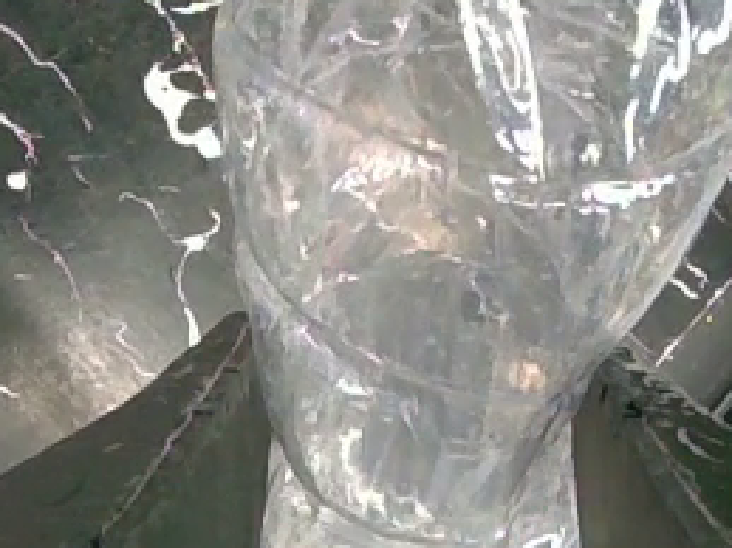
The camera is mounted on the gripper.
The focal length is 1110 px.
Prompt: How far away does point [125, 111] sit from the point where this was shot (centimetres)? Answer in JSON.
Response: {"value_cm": 35.9}

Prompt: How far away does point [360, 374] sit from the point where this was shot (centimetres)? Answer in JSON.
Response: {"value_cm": 12.3}

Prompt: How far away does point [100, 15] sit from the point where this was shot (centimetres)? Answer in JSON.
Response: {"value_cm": 36.0}

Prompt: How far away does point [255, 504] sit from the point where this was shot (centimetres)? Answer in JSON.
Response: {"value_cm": 13.4}

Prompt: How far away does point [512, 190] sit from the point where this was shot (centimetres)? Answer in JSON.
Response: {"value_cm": 10.8}

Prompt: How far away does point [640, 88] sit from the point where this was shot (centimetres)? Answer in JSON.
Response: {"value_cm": 10.7}

